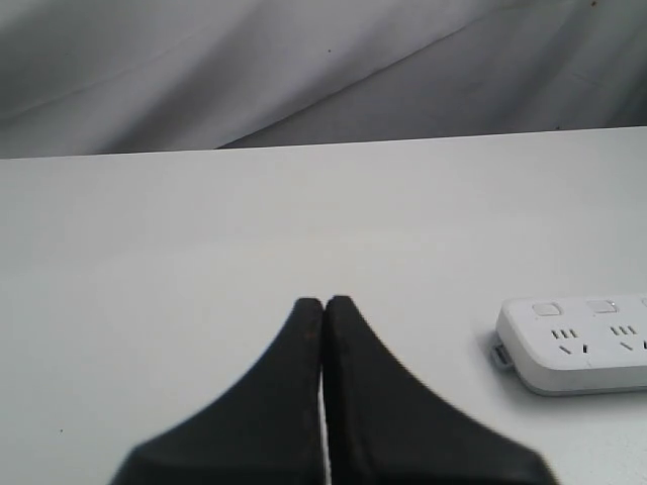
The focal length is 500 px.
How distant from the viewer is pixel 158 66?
783mm

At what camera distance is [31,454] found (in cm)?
29.3

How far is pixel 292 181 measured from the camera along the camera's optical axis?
23.24 inches

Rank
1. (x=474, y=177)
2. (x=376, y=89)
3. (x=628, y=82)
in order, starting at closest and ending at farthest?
1. (x=474, y=177)
2. (x=376, y=89)
3. (x=628, y=82)

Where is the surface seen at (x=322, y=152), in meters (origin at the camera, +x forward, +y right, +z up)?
(0.664, 0.002, 0.091)

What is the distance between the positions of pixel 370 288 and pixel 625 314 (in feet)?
0.610

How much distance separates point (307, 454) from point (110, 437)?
0.296 metres

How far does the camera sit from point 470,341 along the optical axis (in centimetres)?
37.1

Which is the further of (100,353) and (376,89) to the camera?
(376,89)

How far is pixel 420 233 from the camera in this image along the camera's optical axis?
496 millimetres

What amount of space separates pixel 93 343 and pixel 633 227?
50.8 cm

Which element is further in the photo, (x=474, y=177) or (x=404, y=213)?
(x=474, y=177)

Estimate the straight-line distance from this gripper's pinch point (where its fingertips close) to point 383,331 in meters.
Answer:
0.268

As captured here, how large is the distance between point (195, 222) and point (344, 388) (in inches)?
17.88

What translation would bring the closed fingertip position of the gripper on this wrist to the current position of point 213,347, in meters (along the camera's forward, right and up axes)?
(0.245, -0.080, -0.061)

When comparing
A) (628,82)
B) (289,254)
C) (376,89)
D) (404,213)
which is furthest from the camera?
(628,82)

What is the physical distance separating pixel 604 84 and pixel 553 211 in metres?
0.611

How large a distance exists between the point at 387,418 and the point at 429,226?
45.3cm

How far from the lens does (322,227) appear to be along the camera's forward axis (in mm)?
504

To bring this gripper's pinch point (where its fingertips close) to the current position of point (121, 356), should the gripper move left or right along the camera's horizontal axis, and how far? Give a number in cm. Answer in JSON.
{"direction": "left", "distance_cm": 14.4}

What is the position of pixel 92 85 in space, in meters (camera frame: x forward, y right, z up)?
(0.776, -0.354, 0.208)

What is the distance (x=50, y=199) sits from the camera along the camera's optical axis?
550 millimetres

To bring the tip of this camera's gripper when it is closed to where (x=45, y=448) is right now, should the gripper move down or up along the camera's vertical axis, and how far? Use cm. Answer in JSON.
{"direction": "down", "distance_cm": 10.3}

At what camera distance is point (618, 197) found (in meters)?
0.561

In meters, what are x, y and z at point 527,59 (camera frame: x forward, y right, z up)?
(0.930, 0.381, 0.299)

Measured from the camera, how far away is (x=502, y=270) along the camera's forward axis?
44.5 centimetres

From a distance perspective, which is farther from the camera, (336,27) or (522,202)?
(336,27)
